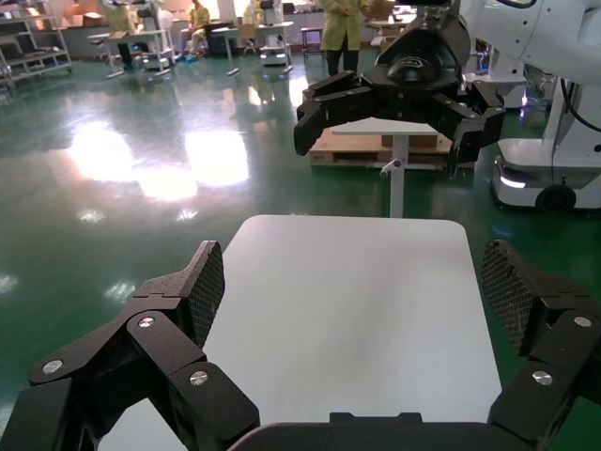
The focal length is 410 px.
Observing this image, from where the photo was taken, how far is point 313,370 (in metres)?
0.586

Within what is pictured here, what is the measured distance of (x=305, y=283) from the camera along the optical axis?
735 mm

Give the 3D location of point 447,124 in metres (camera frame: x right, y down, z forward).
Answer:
(0.119, -0.082, 0.325)

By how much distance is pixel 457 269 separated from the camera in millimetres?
761

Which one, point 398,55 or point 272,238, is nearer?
point 398,55

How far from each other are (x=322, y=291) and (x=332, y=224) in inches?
8.28

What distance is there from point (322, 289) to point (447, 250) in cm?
28.1

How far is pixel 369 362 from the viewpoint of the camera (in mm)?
596

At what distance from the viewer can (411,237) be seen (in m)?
0.848

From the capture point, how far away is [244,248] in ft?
2.680

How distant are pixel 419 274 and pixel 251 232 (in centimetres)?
35.0

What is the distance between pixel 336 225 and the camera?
88.3 centimetres

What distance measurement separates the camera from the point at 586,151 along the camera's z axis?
1579 millimetres

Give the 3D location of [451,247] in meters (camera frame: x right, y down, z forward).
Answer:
(0.308, 0.045, 0.819)

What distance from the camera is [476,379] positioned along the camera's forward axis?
22.27 inches

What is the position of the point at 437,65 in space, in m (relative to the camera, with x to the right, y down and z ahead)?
(0.115, -0.135, 0.339)

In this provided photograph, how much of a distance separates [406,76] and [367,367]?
16.31 inches

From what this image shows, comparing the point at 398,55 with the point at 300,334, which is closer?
the point at 398,55

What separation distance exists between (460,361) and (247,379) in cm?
31.3

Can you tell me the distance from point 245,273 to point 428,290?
331 millimetres

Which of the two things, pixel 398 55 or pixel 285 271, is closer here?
pixel 398 55
